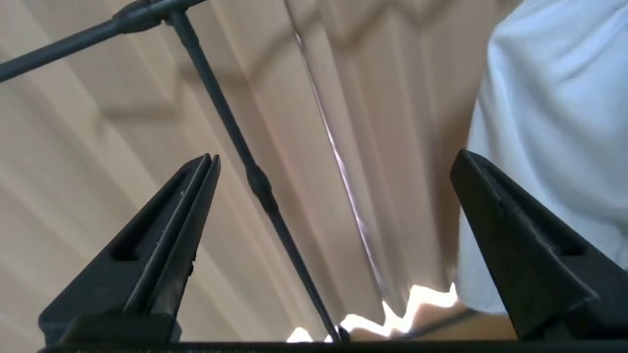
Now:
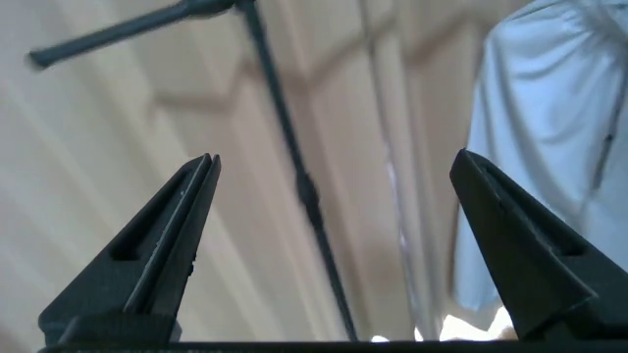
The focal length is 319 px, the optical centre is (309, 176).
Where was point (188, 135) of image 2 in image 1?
[140, 145]
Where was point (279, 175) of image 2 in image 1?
[234, 172]
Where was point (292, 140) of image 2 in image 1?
[237, 136]
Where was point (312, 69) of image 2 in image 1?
[251, 69]
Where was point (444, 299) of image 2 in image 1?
[407, 272]
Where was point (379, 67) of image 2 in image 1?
[311, 61]
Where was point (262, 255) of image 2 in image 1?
[230, 252]
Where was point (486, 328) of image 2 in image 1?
[448, 291]
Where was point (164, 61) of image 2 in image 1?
[105, 75]
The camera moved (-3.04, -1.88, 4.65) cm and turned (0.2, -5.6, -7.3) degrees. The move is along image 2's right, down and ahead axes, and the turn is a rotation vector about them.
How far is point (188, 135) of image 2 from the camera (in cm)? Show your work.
Match in image 1: (140, 145)
Lens distortion: small
With the camera's turn undone = (140, 145) rotated by (-0.2, 5.6, 7.3) degrees = (183, 129)
Disparity in y = 129 - 135 = -6 px, too small to triangulate
Estimated depth ~ 60.8 cm
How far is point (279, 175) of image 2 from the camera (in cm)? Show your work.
Match in image 1: (234, 172)
Lens distortion: small
With the camera's turn undone = (234, 172) rotated by (-0.2, 5.6, 7.3) degrees = (267, 166)
Disparity in x = 267 - 279 = -12 px
Pixels from centre = 267 - 309 = -42 px
Depth = (focal length * move right - pixels from centre * move ahead) / disparity = (319 * (-3.04) - (-42) * 4.65) / (-12) = (-969.76 - (-195.3)) / (-12) = -774.46 / (-12) = 64.5 cm
